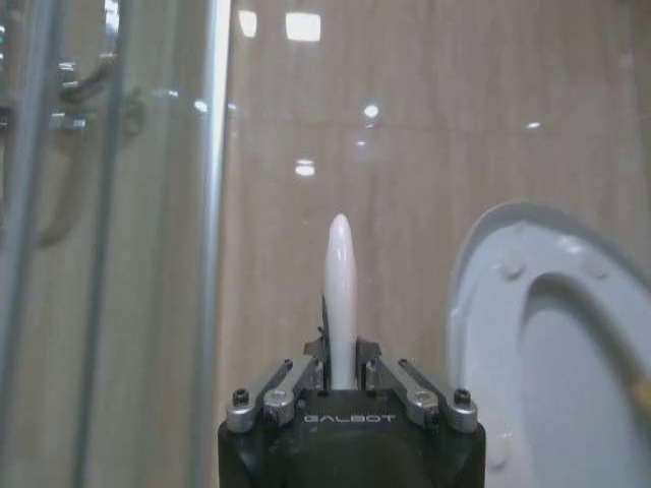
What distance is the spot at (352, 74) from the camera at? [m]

I'd say 0.831 metres.

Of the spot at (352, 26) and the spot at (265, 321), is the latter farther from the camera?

No

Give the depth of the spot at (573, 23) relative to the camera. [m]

The spot at (573, 23) sits about 0.895 metres away.

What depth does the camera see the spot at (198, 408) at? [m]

Its depth is about 0.659 metres.

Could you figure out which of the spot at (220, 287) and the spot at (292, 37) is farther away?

Probably the spot at (292, 37).

